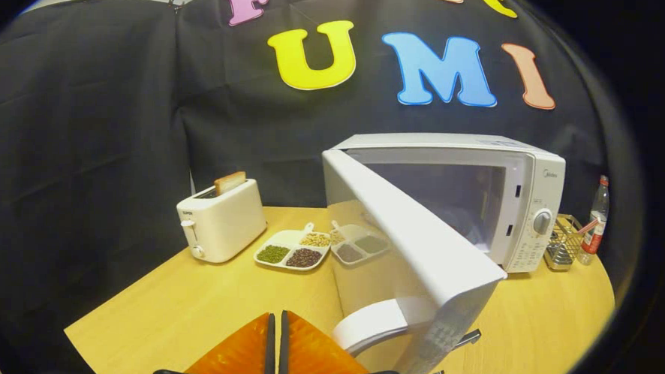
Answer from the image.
The depth of the white toaster at pixel (221,221) is 48 cm.
As for the wooden table at pixel (185,306) and point (105,220), the farther away is point (105,220).
Seen from the camera, point (277,274) lies at a depth of 44 cm.
Along the optical axis, point (95,192) is offset behind point (230,279) by 10 cm.
The camera is separated from point (79,164) by 46 cm.
Of point (191,242) and point (322,58), nearest the camera position is point (191,242).
